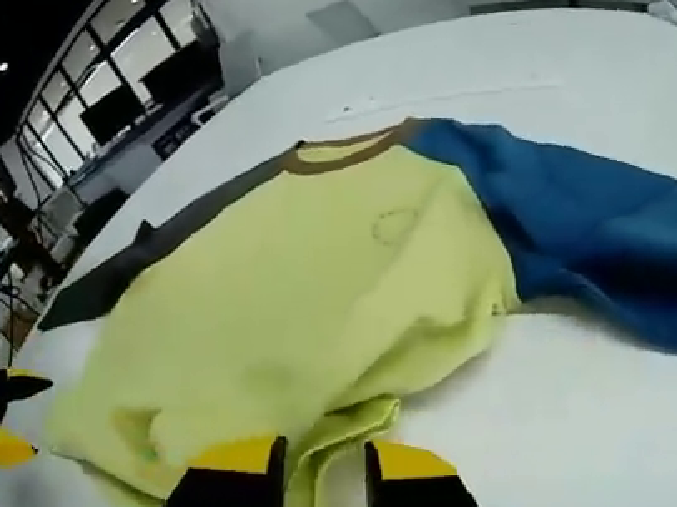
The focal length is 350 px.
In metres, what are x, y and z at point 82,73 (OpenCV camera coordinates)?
(-3.384, -2.545, 3.342)

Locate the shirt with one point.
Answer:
(281,296)

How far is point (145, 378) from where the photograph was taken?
0.199m

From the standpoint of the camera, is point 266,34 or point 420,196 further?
point 266,34

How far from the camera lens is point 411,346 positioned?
13.3 centimetres

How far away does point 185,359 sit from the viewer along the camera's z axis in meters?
0.197

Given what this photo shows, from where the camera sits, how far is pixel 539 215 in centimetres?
15.2

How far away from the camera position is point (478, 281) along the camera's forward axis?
15.2 centimetres

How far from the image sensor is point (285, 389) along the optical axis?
0.152 m

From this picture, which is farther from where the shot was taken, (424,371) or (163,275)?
(163,275)

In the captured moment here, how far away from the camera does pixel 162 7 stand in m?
2.644

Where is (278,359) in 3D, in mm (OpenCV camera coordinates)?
(-30, 54, 170)

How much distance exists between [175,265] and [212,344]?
0.411 ft

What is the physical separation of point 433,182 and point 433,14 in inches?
96.64

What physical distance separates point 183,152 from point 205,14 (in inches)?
79.93

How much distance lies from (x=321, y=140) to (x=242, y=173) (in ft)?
0.324

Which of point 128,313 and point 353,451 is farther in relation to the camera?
point 128,313

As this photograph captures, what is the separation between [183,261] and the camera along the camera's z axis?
289 mm
